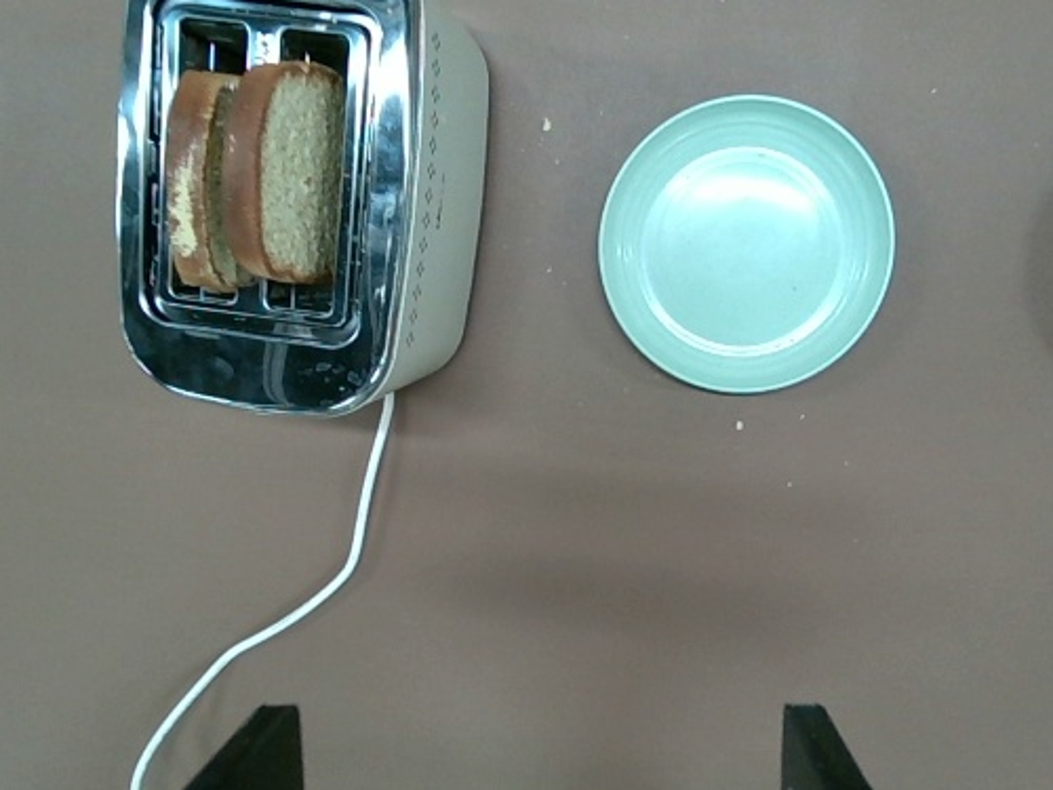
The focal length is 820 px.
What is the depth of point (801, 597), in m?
0.619
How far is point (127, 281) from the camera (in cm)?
42.6
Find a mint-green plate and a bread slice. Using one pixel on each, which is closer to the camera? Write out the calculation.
Mint-green plate: at (746, 230), depth ≈ 56.7 cm
Bread slice: at (283, 131), depth ≈ 38.2 cm
Depths: 38.2 < 56.7
Closer: bread slice
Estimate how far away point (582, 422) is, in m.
0.607
